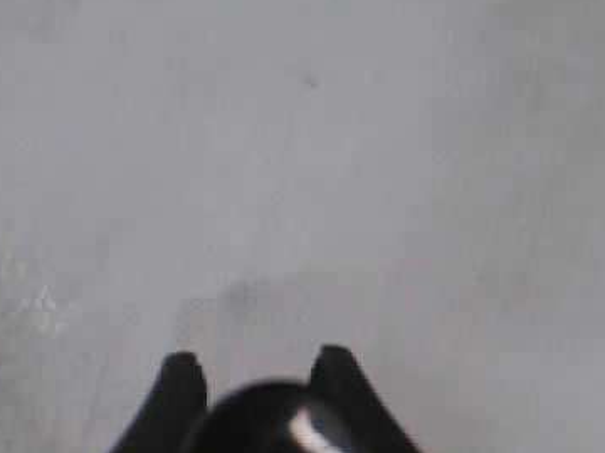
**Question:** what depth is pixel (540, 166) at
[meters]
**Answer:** The camera is 0.27 m from pixel (540, 166).

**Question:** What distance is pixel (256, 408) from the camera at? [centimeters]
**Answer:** Roughly 8 cm from the viewpoint.

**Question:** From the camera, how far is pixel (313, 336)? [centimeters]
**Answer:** Looks like 25 cm.

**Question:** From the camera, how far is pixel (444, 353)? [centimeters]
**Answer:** Maybe 25 cm.

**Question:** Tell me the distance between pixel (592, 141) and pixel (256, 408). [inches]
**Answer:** Approximately 9 in.

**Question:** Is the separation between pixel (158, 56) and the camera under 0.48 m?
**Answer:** Yes

